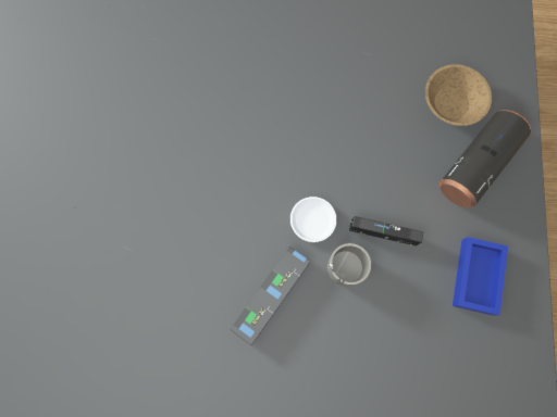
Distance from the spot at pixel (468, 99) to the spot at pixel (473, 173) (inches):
5.4
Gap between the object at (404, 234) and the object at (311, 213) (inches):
0.8
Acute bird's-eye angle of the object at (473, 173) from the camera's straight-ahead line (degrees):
36
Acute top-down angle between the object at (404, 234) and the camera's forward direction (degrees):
81
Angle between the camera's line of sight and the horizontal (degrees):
76
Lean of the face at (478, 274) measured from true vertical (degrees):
90
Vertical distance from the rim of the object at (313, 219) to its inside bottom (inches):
0.3
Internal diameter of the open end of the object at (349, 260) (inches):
1.8
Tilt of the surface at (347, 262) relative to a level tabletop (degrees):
0
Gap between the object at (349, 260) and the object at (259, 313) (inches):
0.9
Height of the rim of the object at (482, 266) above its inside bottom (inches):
0.5
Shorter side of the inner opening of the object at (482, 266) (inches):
1.5
